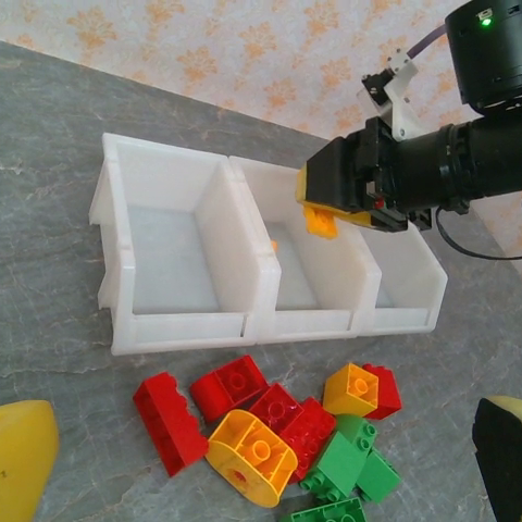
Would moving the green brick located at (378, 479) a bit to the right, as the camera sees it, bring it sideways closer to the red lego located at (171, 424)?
no
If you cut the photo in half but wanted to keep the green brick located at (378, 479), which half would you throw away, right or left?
left
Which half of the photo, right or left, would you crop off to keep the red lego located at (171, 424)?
right
